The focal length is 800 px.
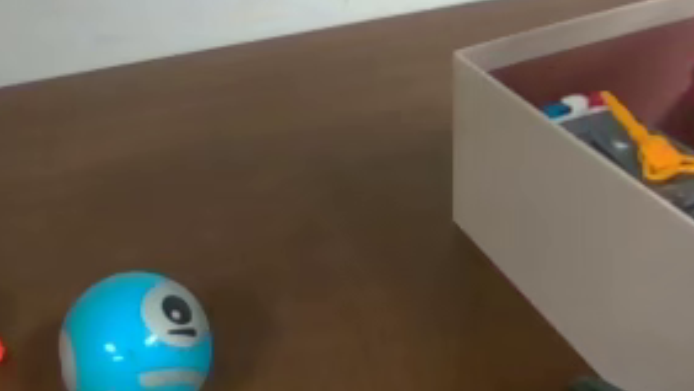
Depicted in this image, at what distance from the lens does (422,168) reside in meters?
0.458

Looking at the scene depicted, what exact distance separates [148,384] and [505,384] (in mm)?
137

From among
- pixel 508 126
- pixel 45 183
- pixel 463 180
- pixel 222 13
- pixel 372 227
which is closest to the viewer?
pixel 508 126

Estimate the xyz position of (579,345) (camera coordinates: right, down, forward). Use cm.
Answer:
(8.8, 5.8, 34.1)

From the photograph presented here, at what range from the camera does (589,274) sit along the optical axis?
319 millimetres

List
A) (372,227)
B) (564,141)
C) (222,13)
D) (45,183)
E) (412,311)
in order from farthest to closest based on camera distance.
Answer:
(222,13) → (45,183) → (372,227) → (412,311) → (564,141)

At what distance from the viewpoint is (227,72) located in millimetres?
579

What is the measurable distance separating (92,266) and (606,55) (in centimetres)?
26.1

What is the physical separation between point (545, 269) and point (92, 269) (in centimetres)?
21.4

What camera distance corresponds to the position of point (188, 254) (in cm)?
40.5

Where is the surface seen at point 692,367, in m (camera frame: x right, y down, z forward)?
(0.103, 0.052, 0.276)

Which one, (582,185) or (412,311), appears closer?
(582,185)

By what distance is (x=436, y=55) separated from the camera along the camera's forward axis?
57.5 centimetres

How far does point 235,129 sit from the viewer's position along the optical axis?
1.670 ft

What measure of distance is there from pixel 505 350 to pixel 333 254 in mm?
94

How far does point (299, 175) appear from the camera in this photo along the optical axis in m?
0.460

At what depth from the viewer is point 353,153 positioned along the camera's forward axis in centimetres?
47.4

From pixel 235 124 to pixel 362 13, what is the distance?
0.174 meters

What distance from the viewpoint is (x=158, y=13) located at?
591 mm

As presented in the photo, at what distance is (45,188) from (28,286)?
0.093m

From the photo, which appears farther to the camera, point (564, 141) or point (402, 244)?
point (402, 244)

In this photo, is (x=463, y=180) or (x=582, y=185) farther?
(x=463, y=180)

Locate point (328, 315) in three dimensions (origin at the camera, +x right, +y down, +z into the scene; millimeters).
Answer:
(-10, 53, 365)
